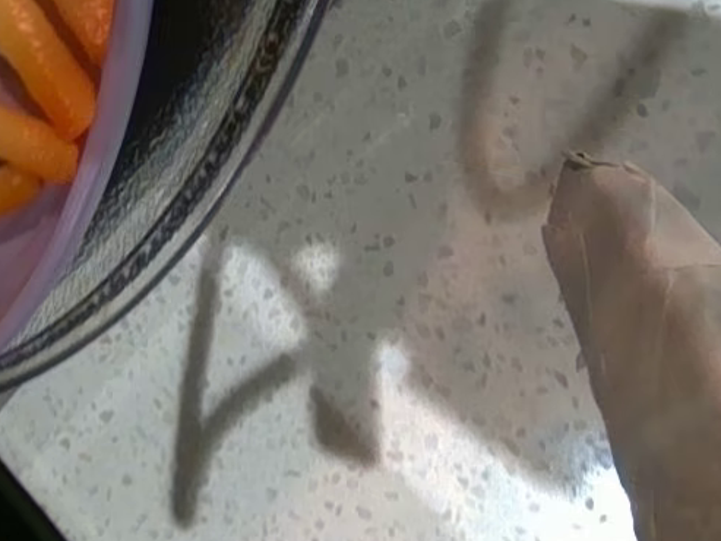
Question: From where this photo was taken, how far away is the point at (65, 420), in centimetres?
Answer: I'd say 26.3 cm.

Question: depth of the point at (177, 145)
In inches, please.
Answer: About 5.6 in from the camera.

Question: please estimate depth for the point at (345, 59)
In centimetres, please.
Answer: Maybe 20.1 cm.

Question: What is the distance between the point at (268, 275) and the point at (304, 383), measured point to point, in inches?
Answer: About 1.1 in.

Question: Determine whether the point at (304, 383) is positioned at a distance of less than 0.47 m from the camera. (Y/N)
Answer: Y.

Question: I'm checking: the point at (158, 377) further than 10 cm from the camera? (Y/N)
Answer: Y.

